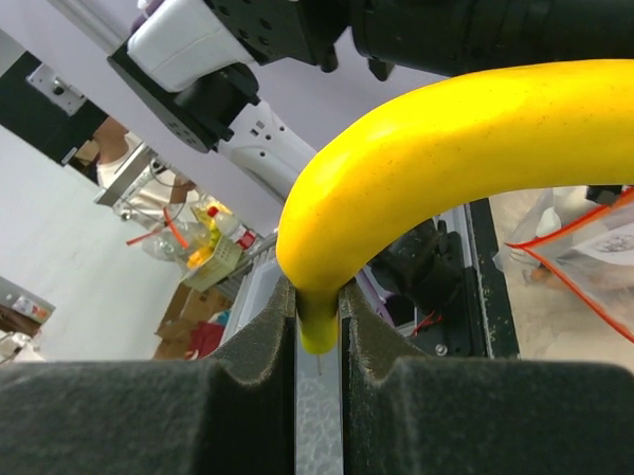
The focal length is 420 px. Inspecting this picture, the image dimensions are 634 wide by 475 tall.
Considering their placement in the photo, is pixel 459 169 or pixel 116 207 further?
pixel 116 207

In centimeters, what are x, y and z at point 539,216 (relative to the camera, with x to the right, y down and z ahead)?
(20.0, -1.9, 36.8)

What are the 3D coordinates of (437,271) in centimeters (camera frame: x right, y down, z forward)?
(14.5, 4.1, 49.5)

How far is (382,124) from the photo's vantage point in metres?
0.098

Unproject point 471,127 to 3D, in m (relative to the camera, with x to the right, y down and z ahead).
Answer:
(0.034, -0.024, 0.090)

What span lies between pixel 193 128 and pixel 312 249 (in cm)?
33.1

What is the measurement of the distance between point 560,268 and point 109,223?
279.4 cm

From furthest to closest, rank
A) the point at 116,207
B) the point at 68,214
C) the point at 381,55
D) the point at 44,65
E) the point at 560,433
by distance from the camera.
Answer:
the point at 68,214 > the point at 116,207 > the point at 44,65 > the point at 381,55 > the point at 560,433

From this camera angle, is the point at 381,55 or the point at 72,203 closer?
the point at 381,55

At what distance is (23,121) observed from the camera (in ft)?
3.354

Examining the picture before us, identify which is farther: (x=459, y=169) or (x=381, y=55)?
(x=381, y=55)

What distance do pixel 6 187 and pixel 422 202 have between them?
112.48 inches

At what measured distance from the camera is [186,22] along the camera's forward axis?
26.7 cm

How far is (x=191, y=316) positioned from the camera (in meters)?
2.509

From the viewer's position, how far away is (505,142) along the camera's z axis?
0.292ft

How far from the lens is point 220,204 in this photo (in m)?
1.225

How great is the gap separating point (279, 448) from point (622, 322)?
1.332 feet

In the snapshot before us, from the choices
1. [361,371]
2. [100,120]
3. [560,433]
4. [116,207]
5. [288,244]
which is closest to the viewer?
[560,433]

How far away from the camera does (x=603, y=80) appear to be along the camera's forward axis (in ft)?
0.278

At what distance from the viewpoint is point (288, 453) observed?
0.318 ft

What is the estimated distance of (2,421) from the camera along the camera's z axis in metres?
0.032

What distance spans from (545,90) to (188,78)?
32.1cm
